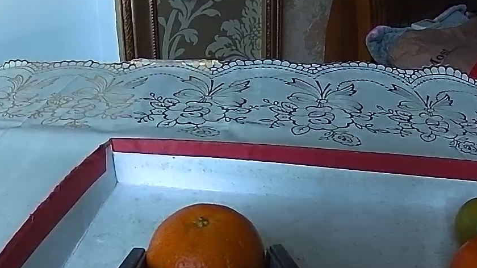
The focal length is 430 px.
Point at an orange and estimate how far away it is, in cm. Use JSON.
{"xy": [205, 258], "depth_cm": 13.1}
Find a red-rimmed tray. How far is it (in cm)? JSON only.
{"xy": [326, 160], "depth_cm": 26.4}
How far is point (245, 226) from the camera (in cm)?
14.3
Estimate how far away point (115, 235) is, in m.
0.244
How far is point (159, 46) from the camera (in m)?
0.820
